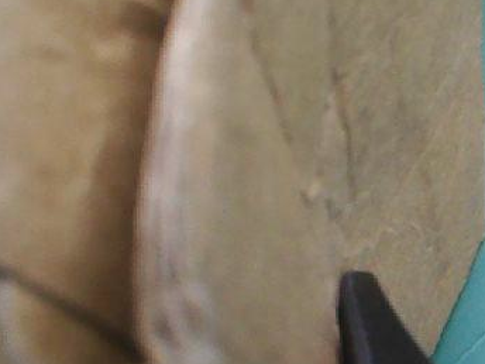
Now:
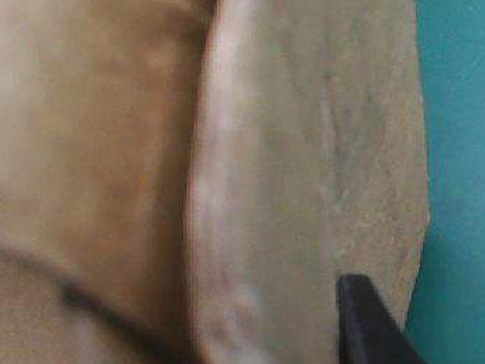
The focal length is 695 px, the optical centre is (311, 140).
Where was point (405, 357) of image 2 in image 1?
on the gripper
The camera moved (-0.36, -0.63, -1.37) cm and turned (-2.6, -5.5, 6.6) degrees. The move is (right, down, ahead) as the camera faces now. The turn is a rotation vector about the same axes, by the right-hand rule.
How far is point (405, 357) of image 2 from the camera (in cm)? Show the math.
Same point in image 1: it moves with the camera, so can't triangulate
Estimated depth ≈ 9.0 cm
